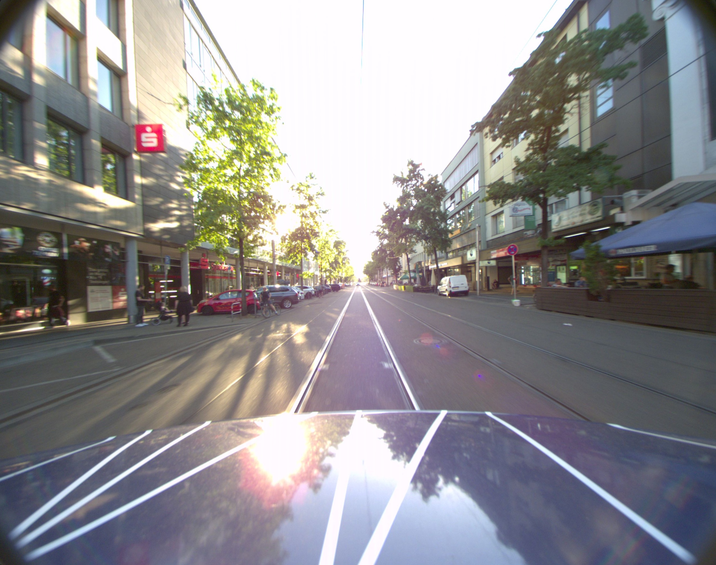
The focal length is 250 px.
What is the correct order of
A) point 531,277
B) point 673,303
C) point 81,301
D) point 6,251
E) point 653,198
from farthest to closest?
point 531,277 > point 81,301 > point 653,198 > point 6,251 > point 673,303

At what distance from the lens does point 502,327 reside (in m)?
8.29

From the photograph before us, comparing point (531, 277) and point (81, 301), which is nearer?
point (81, 301)

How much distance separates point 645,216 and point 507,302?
7.04 metres

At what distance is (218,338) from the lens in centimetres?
892

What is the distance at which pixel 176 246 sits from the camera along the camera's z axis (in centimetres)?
1400

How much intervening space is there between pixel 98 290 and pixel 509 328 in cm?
1844

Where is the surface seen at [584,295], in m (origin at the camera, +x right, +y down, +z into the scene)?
(7.79, 0.34, 8.71)

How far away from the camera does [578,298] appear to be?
895 cm

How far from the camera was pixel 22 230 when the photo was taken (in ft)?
28.8

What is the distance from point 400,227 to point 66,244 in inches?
909

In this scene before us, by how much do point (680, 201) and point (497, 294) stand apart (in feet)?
38.5

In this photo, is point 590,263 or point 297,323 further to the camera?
point 297,323

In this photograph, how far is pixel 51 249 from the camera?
8332 millimetres

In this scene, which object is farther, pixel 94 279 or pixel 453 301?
pixel 453 301

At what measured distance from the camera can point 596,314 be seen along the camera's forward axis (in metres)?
8.31

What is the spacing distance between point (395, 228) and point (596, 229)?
58.0 feet

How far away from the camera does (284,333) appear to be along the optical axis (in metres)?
8.86

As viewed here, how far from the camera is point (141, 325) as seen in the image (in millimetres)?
10484

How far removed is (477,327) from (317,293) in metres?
25.7

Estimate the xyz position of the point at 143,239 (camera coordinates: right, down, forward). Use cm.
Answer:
(-992, -210, 1154)

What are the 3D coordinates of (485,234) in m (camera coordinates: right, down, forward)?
(12.77, -5.17, 25.44)

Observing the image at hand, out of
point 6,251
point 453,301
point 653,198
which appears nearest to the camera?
point 6,251
